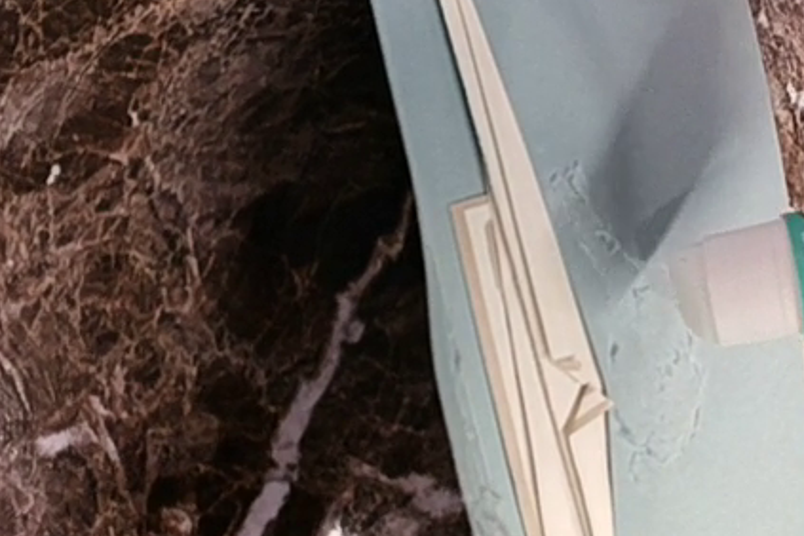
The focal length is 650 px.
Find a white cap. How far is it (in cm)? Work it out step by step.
Pixel: (736, 280)
Edges: (725, 233), (747, 342)
Span in pixels = sqrt((747 - 725)**2 + (342 - 233)**2) = 111 px
Real span ~ 1.9 cm
Distance from the camera = focal length * real span / span in pixels = 650 * 1.9 / 111 = 11.1 cm
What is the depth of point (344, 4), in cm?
11.9
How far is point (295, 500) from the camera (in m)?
0.11
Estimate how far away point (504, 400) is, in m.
0.13
